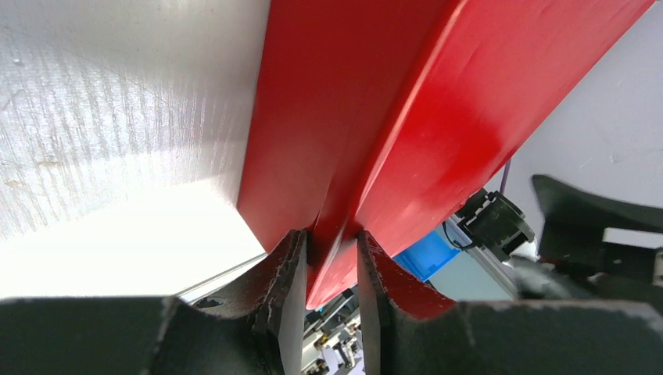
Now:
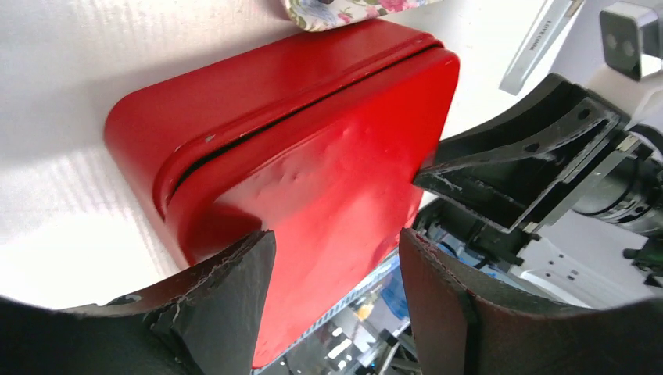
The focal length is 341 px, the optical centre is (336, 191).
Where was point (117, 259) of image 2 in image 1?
[112, 153]
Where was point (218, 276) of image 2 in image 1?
on the gripper
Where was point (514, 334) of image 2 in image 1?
on the gripper
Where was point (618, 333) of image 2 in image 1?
on the gripper
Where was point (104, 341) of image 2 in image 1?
on the gripper
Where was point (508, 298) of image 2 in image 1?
on the gripper
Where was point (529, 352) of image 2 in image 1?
on the gripper
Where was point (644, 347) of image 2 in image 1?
on the gripper
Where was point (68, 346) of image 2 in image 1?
on the gripper
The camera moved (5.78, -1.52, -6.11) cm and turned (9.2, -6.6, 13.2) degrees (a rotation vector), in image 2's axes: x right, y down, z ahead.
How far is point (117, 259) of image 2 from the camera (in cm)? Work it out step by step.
In image 1: (112, 153)
Lens distortion: small
Corrected for the turn = (112, 153) rotated by (-9.2, 6.6, -13.2) degrees = (167, 253)
Shift in x = 167 - 117 = 50 px
Pixels from centre = 167 - 336 = -169 px
Depth = (focal length · move right - pixels from centre · move ahead) / shift = (341 · 5.78 - (-169) · (-6.11)) / 50 = (1970.98 - 1032.59) / 50 = 938.39 / 50 = 18.8 cm
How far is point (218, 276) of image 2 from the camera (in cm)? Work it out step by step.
In image 1: it moves with the camera, so can't triangulate
Estimated depth ≈ 9.0 cm
